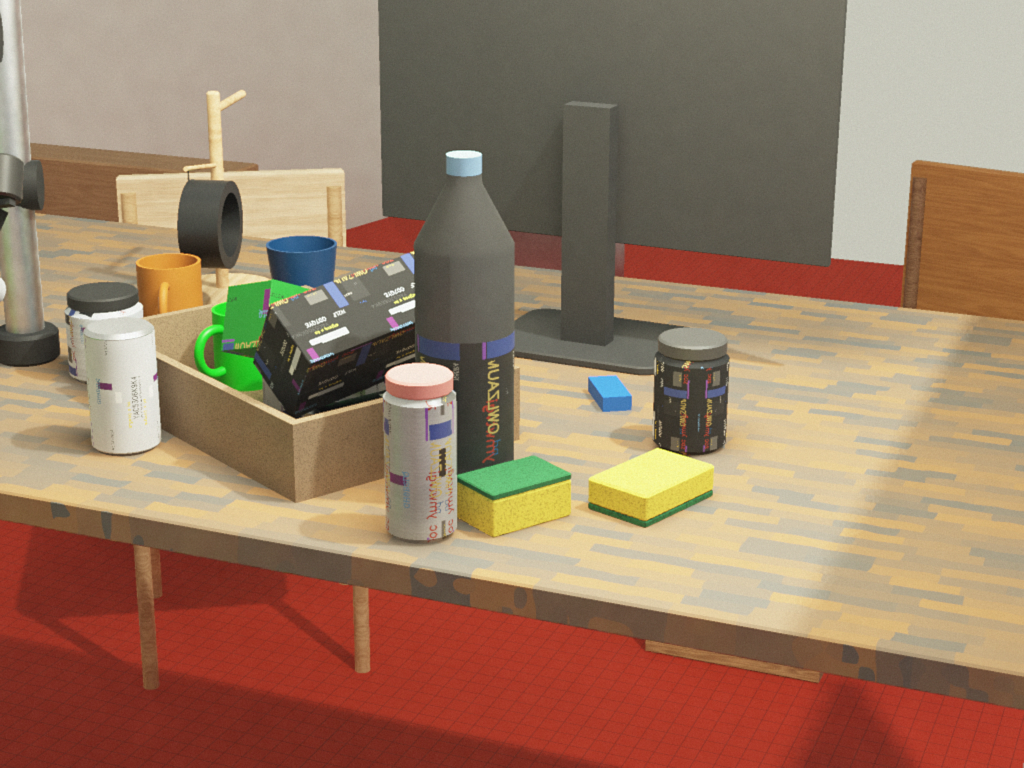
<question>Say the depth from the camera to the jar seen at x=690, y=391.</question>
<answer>Roughly 1.67 metres</answer>
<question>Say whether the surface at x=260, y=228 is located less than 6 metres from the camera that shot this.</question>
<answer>Yes</answer>
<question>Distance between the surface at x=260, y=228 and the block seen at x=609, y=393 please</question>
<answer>Roughly 1.64 metres</answer>
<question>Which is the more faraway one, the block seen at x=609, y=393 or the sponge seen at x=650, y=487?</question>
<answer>The block</answer>
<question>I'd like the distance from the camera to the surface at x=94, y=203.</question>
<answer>Roughly 3.65 metres</answer>
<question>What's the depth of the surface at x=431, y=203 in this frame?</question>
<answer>Roughly 2.07 metres</answer>
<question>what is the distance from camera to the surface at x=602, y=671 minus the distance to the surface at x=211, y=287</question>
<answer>Roughly 1.02 metres</answer>
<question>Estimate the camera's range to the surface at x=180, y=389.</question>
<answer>Roughly 1.71 metres</answer>
